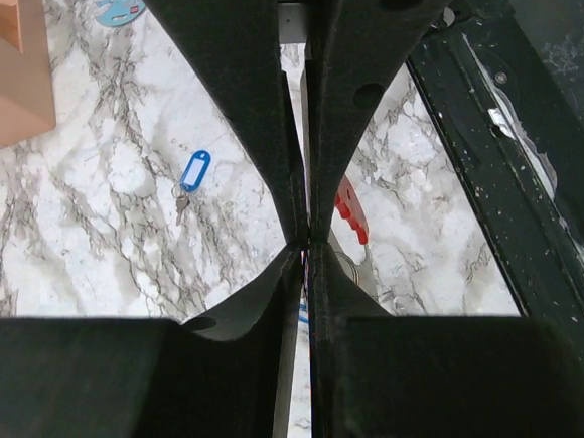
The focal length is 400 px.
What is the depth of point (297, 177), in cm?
12.2
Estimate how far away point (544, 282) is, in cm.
34.9
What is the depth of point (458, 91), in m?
0.415
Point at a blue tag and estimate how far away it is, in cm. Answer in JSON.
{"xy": [197, 165], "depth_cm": 42.9}
